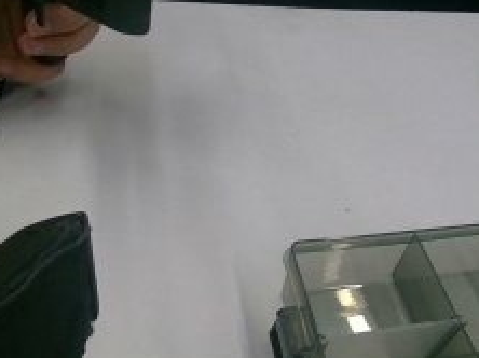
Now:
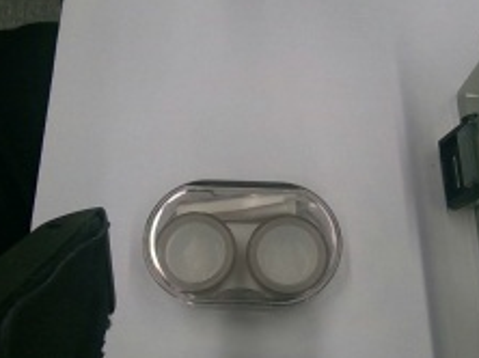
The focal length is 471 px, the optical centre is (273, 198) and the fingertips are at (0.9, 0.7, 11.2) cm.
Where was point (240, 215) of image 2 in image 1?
out of view
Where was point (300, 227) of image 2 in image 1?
out of view
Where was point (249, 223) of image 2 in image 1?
out of view
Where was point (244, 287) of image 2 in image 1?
out of view
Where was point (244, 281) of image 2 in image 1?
out of view
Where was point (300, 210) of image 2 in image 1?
out of view
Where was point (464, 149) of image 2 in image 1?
[281, 335]
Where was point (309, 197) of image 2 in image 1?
out of view
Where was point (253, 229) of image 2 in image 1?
out of view
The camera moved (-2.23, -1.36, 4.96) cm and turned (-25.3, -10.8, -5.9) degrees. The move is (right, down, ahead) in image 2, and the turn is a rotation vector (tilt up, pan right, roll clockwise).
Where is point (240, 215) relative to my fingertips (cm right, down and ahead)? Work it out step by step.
Same point in image 1: out of view, so can't triangulate
Depth ≈ 15.5 cm
Right of the camera = (x - centre x) * depth / focal length = (240 - 273) * 15.5 / 471 = -1.1 cm
Down from the camera = (y - centre y) * depth / focal length = (215 - 198) * 15.5 / 471 = 0.6 cm
From the fingertips = (right, down, depth) - fingertips = (-1.1, 0.6, 15.5) - (0.9, 0.7, 11.2) = (-2.0, -0.1, 4.3) cm
Between the fingers? no
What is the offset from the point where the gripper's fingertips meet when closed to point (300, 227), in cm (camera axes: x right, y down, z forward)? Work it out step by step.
Same point in image 1: out of view, so can't triangulate
Depth ≈ 15.5 cm
Right of the camera = (x - centre x) * depth / focal length = (300 - 273) * 15.5 / 471 = 0.9 cm
Down from the camera = (y - centre y) * depth / focal length = (227 - 198) * 15.5 / 471 = 1.0 cm
From the fingertips = (right, down, depth) - fingertips = (0.9, 1.0, 15.5) - (0.9, 0.7, 11.2) = (0.0, 0.3, 4.3) cm
Between the fingers? no
